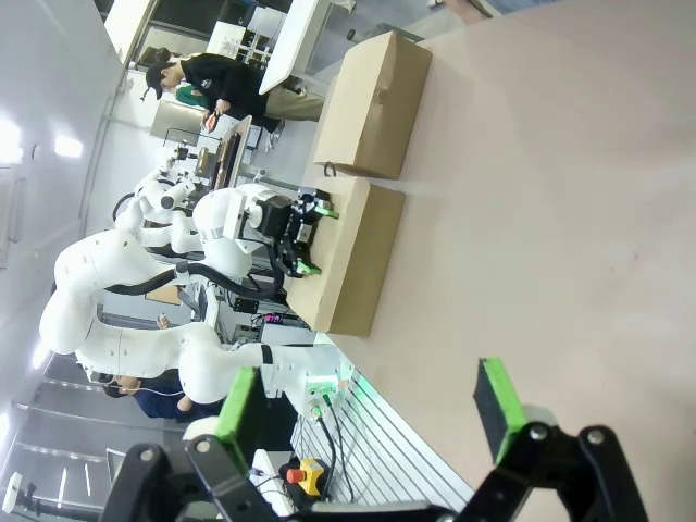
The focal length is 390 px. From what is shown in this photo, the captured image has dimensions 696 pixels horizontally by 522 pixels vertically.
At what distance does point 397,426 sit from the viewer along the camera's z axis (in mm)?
743

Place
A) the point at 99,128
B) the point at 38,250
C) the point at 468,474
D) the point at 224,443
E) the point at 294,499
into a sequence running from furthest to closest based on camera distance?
the point at 99,128 > the point at 38,250 > the point at 294,499 > the point at 468,474 > the point at 224,443

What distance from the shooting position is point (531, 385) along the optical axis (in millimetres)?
351

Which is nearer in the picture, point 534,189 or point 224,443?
point 224,443

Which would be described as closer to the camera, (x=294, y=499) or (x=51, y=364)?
(x=294, y=499)

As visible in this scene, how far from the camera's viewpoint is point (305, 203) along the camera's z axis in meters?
0.652

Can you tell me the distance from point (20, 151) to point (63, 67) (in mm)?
867

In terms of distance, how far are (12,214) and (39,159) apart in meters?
0.600

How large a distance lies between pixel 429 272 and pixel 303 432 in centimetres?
77.2

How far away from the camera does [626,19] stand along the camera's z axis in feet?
0.913

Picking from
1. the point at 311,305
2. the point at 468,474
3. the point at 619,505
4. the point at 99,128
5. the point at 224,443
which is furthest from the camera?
the point at 99,128

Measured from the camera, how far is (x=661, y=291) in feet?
0.813

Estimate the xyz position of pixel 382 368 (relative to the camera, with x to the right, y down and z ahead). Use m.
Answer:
(0.051, 0.151, 0.581)

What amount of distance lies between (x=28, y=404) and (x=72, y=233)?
7.195 ft

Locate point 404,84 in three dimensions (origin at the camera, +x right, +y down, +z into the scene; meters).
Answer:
(0.089, -0.298, 0.584)

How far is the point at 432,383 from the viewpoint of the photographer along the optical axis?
1.570 ft

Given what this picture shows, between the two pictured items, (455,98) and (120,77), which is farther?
(120,77)

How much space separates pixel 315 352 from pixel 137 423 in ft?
10.683

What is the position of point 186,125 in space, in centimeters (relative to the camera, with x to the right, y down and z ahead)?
(-207.2, -182.6, 451.0)

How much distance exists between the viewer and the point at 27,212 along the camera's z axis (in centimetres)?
249.0

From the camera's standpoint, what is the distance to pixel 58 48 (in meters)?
2.081

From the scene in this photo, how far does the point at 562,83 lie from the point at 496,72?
4.63 inches

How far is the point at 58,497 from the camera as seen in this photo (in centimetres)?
207.3
